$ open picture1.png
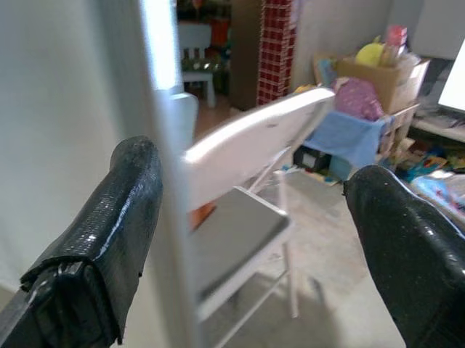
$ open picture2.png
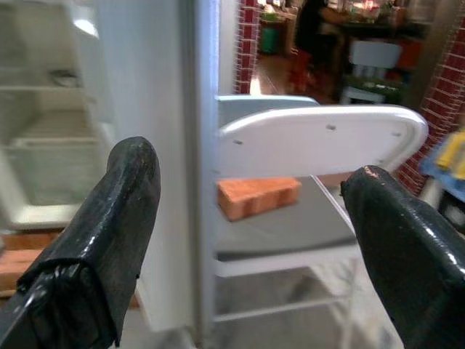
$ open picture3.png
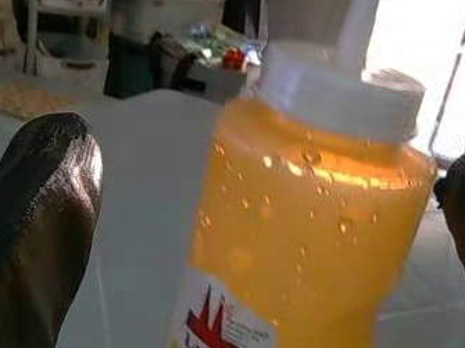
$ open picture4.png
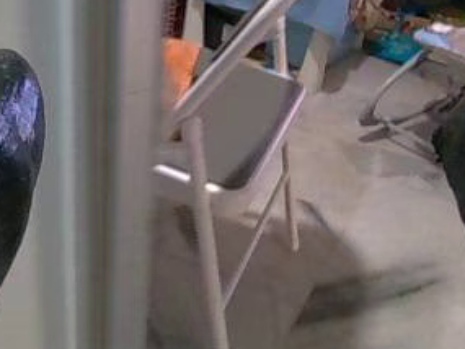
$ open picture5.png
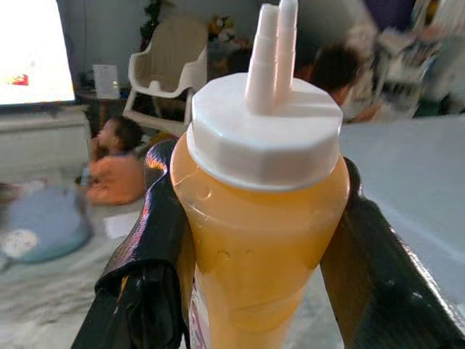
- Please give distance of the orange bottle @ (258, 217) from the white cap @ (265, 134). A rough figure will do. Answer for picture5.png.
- ~0.02 metres
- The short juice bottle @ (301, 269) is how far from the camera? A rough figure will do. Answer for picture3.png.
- ~0.12 metres
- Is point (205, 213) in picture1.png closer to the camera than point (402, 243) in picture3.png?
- No
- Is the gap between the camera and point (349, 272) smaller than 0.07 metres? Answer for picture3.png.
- No
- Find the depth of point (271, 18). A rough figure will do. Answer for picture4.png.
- ~0.75 metres
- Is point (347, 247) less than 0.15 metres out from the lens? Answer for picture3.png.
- Yes
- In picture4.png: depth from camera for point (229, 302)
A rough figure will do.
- ~1.26 metres
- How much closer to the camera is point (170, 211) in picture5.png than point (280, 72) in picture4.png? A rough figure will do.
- 1.12 metres
